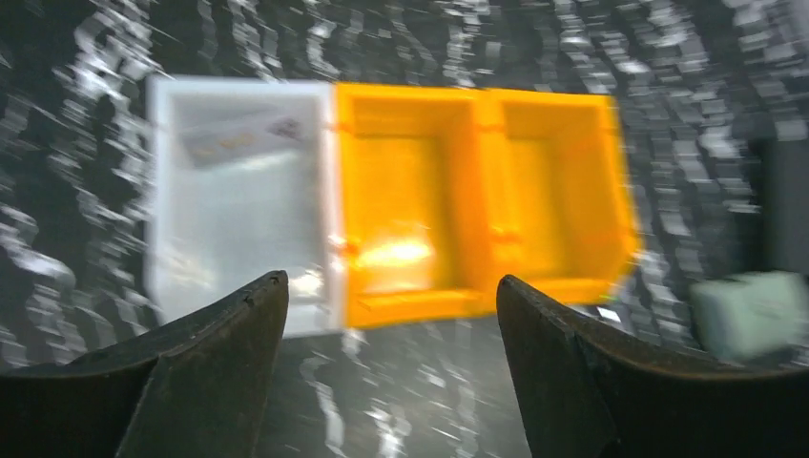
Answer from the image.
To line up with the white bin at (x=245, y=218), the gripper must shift left.
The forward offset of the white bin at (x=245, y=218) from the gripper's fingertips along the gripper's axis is 6 in.
